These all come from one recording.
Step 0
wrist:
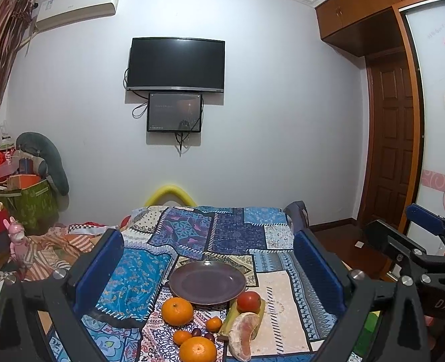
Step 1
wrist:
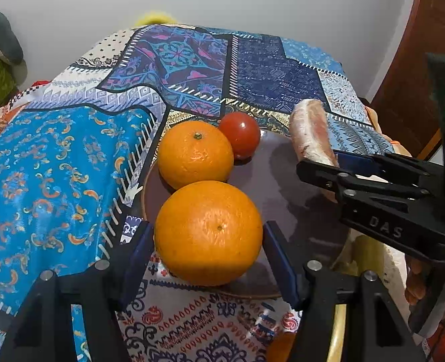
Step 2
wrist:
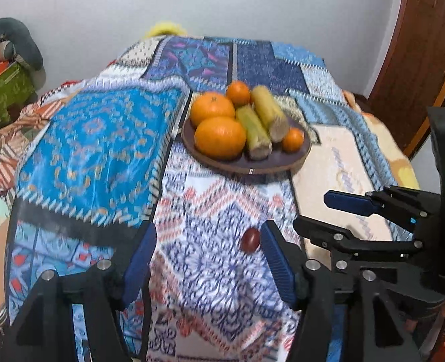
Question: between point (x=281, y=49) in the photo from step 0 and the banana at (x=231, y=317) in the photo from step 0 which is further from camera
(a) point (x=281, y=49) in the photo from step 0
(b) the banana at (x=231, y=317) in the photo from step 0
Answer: (a)

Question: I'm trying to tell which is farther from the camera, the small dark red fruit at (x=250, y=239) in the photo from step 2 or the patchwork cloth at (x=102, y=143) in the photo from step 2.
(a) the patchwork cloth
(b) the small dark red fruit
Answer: (a)

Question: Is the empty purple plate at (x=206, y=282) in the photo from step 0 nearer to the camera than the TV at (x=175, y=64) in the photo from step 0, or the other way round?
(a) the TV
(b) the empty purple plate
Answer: (b)

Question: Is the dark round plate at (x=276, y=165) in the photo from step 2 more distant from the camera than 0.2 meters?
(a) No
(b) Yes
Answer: (b)

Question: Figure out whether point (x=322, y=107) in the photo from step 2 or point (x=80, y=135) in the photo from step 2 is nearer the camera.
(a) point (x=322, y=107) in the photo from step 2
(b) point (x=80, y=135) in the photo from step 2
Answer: (b)

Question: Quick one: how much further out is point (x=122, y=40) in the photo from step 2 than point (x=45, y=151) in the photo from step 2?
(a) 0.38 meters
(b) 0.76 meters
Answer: (b)

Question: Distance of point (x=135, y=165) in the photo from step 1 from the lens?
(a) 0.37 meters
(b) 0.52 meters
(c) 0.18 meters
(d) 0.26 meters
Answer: (c)

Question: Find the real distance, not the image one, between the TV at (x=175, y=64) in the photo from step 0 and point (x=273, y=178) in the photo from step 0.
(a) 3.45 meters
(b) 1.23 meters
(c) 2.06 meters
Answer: (b)

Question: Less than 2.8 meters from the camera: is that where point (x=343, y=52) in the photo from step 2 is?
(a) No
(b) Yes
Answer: (b)

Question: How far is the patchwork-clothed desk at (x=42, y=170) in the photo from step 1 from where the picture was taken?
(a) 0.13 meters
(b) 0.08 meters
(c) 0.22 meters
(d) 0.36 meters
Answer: (a)

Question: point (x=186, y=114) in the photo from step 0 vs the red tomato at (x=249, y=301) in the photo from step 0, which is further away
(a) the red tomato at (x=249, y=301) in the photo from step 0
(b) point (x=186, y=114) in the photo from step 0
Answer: (b)

